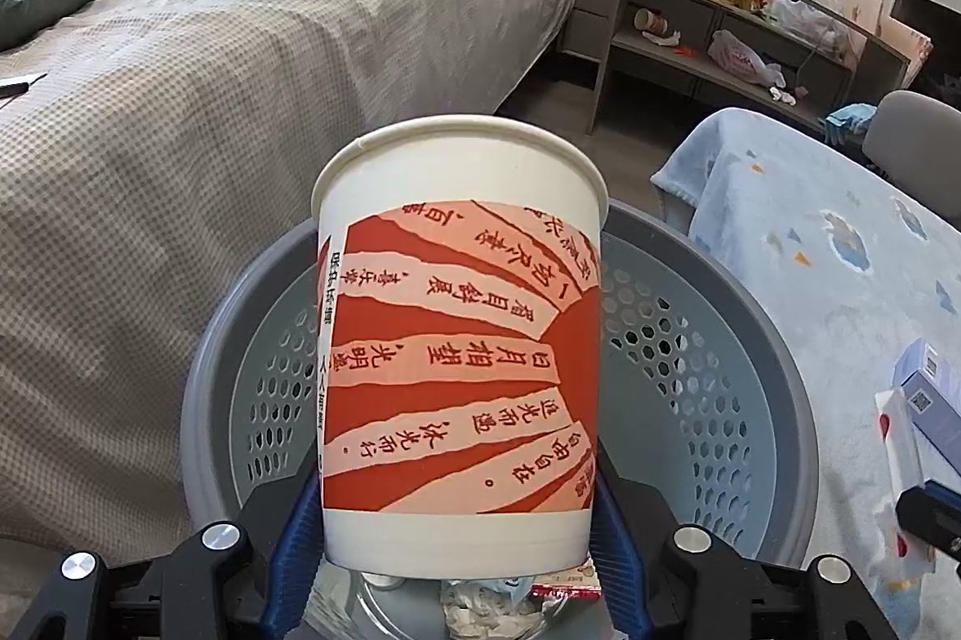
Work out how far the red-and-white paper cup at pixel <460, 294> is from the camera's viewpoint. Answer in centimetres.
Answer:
Approx. 9.1cm.
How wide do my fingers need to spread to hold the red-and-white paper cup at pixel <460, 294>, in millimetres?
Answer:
Approx. 58mm.
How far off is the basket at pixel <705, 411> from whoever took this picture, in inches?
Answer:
Approx. 9.8in.
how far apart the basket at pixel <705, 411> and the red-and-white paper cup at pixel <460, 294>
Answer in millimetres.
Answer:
Approx. 214mm.
